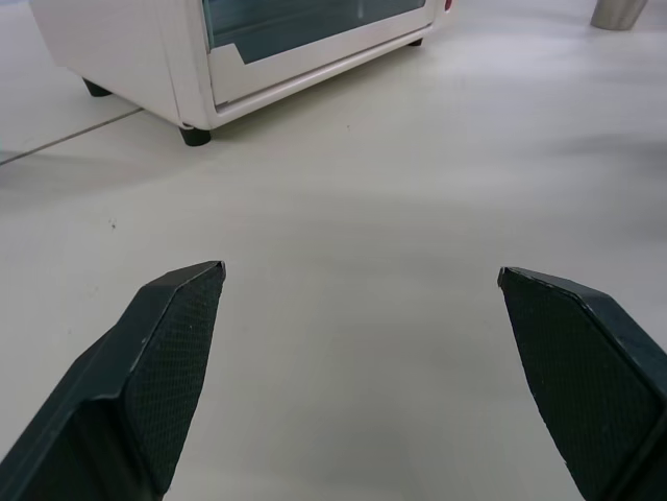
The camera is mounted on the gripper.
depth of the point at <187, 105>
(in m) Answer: approximately 0.248m
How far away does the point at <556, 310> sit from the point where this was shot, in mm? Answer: approximately 79mm
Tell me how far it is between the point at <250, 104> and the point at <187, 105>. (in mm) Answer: approximately 41mm
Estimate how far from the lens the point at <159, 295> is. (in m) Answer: approximately 0.072m
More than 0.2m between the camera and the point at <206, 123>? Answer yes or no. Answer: yes
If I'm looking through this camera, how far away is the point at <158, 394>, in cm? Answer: approximately 6.5cm
